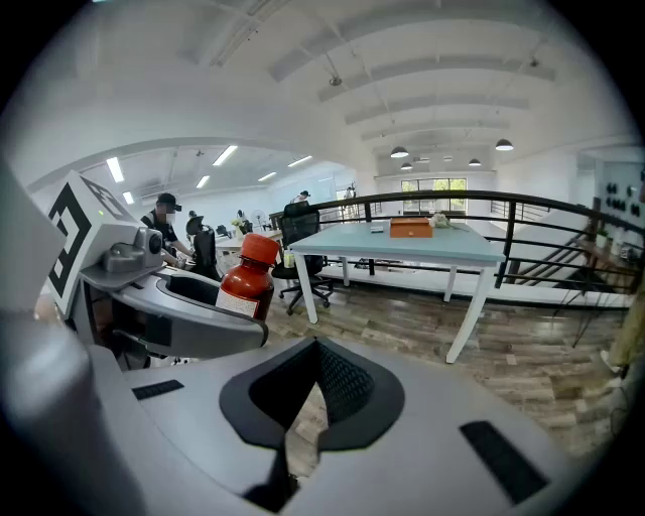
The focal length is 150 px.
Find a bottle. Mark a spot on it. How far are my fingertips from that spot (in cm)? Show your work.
Where the fingertips would meet: pixel (309, 333), depth: about 10.7 cm
Bottle: pixel (245, 292), depth: about 10.1 cm
Ahead = object depth - fingertip depth = 10.1 - 10.7 = -0.6 cm
Right of the fingertips: about -4.5 cm
Down from the fingertips: about -3.1 cm
Straight-line distance = sqrt(ahead^2 + right^2 + down^2) = sqrt((-0.6)^2 + (-4.5)^2 + (-3.1)^2) = 5.5 cm
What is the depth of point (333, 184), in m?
4.86
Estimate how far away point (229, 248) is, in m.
1.70
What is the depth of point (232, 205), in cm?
463.9
